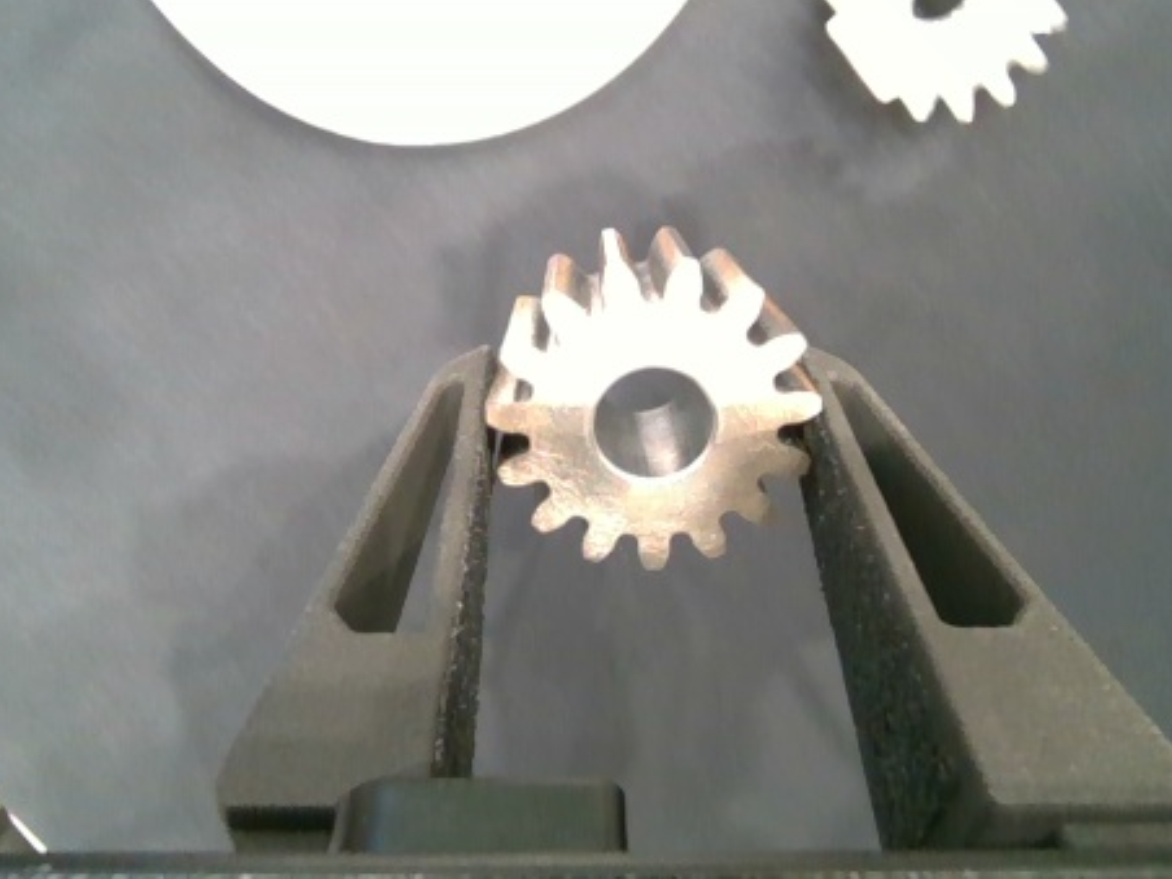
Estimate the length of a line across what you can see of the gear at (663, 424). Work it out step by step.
True size ≈ 3.9 cm
Edge pixels: (542, 288), (745, 517)
Size in the image = √((745 − 542)² + (517 − 288)²) = 306 px
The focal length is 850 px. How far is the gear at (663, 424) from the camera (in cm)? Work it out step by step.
Depth = focal length × true size ÷ size in the image = 850 × 3.9 ÷ 306 = 10.8 cm
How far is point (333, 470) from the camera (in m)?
0.207
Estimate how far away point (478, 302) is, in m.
0.196
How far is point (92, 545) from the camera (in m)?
0.215
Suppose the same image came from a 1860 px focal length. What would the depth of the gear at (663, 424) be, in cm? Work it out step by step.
Depth = focal length × true size ÷ size in the image = 1860 × 3.9 ÷ 306 = 23.7 cm
